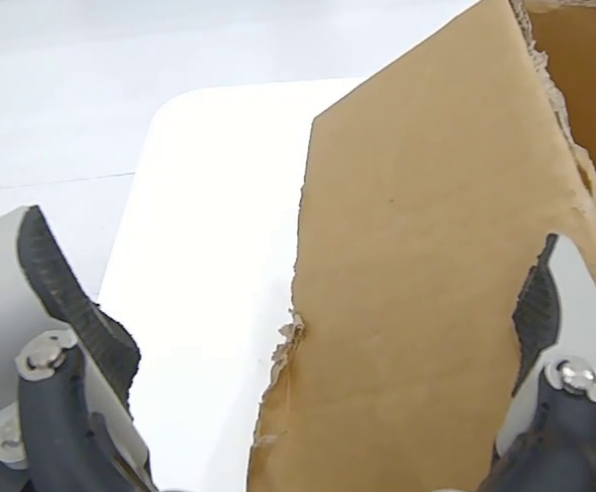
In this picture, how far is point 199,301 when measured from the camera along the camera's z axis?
30.2cm

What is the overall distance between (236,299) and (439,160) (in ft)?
0.585

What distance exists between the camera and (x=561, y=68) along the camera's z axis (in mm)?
230

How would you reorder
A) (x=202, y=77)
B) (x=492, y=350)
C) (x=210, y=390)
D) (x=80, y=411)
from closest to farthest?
(x=80, y=411) → (x=492, y=350) → (x=210, y=390) → (x=202, y=77)

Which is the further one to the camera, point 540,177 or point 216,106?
point 216,106

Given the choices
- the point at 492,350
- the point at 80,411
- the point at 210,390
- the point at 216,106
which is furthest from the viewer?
the point at 216,106

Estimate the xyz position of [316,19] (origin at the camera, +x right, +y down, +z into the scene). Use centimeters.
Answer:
(7.6, -93.9, 193.0)

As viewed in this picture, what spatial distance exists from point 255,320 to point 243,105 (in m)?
0.225

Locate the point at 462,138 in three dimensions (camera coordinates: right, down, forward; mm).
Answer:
(54, -35, 153)

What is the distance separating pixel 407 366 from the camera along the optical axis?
0.408ft

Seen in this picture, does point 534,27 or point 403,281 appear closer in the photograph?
point 403,281

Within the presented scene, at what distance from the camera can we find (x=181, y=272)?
1.047ft

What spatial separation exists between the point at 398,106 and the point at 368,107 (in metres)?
0.020

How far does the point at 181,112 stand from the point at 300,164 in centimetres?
13.8

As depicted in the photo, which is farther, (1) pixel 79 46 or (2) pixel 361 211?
(1) pixel 79 46

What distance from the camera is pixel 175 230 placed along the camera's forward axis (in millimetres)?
345

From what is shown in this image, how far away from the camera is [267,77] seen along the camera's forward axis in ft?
5.557

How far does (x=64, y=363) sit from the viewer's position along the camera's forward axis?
80 millimetres

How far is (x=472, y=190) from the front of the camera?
14.0cm

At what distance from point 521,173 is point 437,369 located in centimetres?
5.9

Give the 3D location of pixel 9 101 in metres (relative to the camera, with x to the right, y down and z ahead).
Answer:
(-1.077, -0.536, 1.752)

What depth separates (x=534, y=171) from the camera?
0.418 ft

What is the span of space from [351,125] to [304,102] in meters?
0.233
